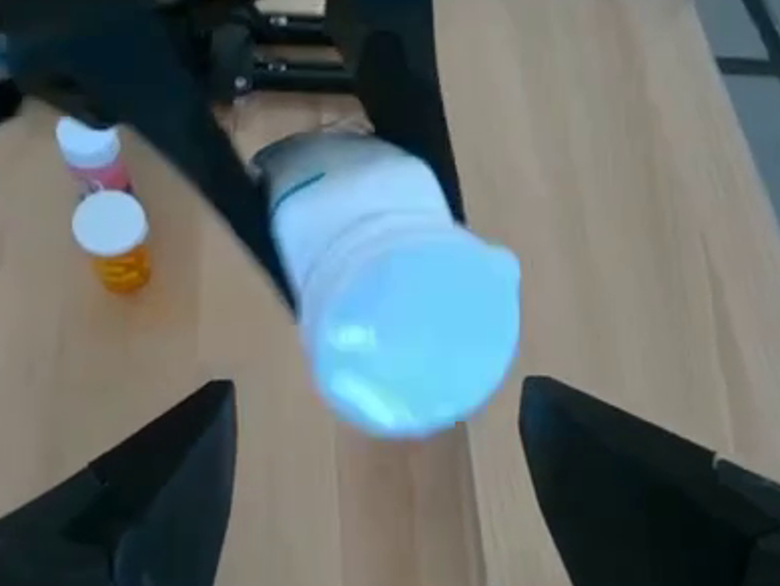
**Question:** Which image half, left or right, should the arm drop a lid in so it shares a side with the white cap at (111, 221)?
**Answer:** left

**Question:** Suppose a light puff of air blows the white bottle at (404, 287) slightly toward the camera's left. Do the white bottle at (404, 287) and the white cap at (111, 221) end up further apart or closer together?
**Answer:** closer together

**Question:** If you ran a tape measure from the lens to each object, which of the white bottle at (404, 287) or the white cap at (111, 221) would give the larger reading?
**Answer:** the white cap

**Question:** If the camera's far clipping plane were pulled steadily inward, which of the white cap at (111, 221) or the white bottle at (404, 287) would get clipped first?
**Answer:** the white cap

